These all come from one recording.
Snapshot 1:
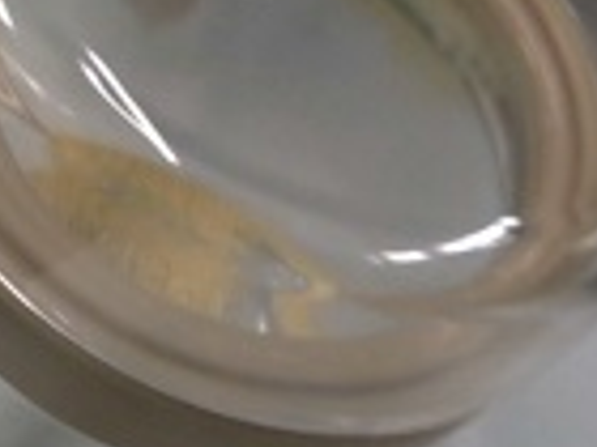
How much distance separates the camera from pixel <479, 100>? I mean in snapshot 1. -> 10.2 centimeters.
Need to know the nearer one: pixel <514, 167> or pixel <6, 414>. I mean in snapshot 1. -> Pixel <514, 167> is the nearer one.
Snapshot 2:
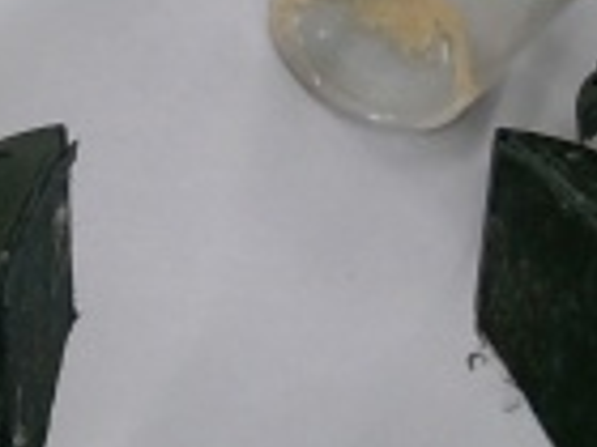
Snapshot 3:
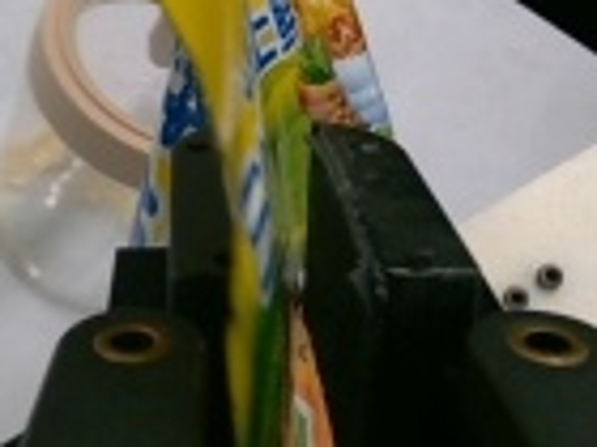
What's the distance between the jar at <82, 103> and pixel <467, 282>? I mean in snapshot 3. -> About 17.4 centimeters.
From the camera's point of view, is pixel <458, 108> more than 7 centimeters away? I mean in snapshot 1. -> Yes.
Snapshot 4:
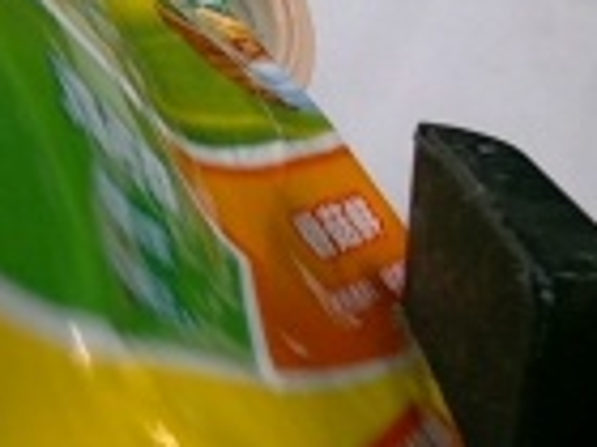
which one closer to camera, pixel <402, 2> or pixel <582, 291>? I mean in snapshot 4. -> Pixel <582, 291> is closer.
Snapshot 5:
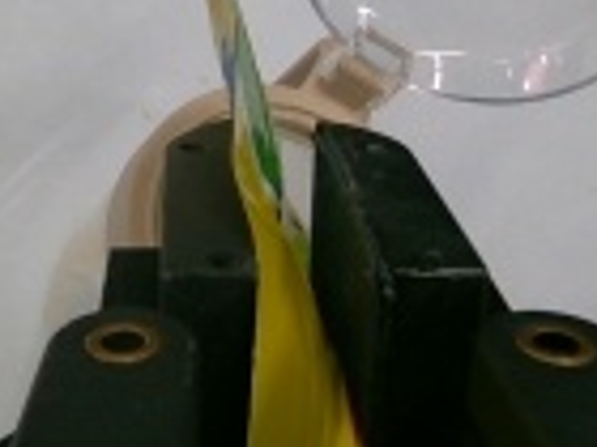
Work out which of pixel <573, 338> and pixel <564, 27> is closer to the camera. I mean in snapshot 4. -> It looks like pixel <573, 338> is nearer.
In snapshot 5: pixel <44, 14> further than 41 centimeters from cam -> No.
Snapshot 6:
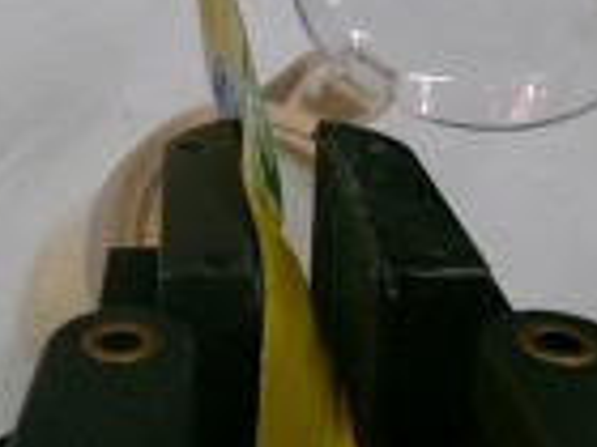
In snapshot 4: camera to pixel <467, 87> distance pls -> That's 37.2 centimeters.
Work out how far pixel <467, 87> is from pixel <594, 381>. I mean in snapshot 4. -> I get 29.8 centimeters.
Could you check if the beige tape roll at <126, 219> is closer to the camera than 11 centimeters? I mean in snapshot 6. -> No.
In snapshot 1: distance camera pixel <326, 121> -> Close to 9.8 centimeters.
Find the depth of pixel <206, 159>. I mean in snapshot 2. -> 27.9 centimeters.
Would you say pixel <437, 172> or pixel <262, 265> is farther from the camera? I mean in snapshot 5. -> Pixel <437, 172> lies farther out.
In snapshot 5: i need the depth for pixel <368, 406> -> It's about 8.4 centimeters away.
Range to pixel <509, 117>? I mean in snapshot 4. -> Maybe 37.4 centimeters.
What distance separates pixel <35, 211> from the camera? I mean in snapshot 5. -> Estimated at 29.1 centimeters.
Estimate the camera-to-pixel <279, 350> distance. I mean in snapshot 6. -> About 8.5 centimeters.
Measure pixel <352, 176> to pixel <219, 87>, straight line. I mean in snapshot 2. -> Best guess: 5.1 centimeters.
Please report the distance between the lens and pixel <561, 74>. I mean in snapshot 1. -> Looks like 10.1 centimeters.
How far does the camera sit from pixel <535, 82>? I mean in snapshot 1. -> 10.0 centimeters from the camera.
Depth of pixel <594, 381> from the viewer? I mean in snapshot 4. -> Estimated at 8.5 centimeters.
